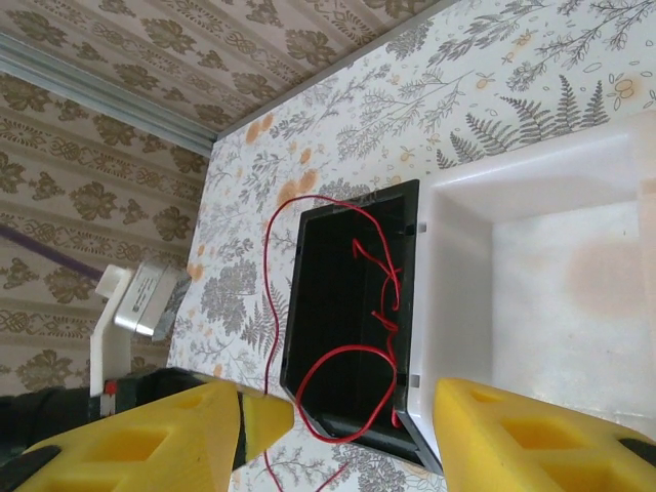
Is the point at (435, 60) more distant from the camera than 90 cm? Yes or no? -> No
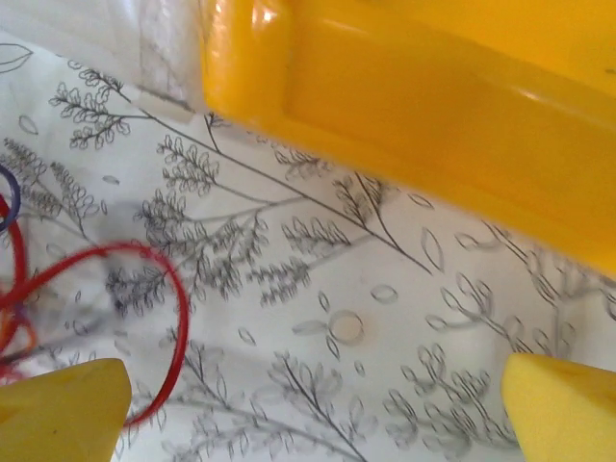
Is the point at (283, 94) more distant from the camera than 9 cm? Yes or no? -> No
